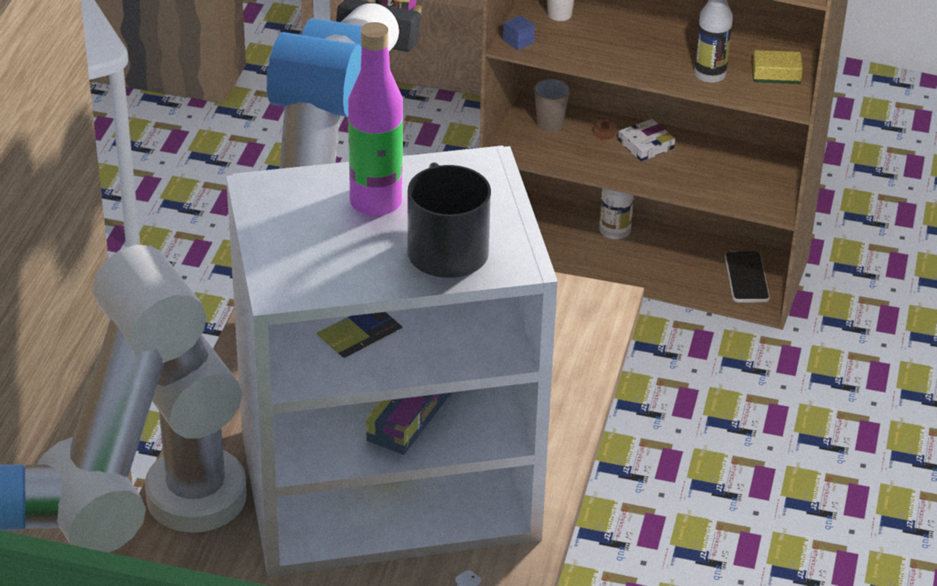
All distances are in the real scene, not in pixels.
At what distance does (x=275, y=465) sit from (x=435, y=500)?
0.786 feet

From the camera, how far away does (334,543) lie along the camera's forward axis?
2.718 meters

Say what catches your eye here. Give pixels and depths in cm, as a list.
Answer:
- card [358,332]: 261.1 cm
- mug [448,220]: 243.3 cm

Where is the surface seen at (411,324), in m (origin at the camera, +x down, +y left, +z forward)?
(0.036, 0.066, 2.625)

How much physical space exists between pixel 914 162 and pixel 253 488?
8.088ft

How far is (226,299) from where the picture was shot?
14.659 ft

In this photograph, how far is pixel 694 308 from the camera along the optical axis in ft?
14.675

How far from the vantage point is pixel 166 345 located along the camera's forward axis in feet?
8.335

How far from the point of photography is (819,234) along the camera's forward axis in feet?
15.294

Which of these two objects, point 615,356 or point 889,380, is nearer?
point 615,356

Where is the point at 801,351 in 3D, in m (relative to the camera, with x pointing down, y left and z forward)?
(0.114, -0.643, 4.384)

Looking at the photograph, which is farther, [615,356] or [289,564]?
[615,356]

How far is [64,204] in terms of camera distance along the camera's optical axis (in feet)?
10.267

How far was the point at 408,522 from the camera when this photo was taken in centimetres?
274.7

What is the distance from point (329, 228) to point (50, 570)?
635 millimetres

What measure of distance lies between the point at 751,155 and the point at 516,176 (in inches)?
74.26

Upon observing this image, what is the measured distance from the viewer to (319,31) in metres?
2.971

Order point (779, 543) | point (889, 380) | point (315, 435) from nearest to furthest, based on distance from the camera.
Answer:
point (315, 435) < point (779, 543) < point (889, 380)
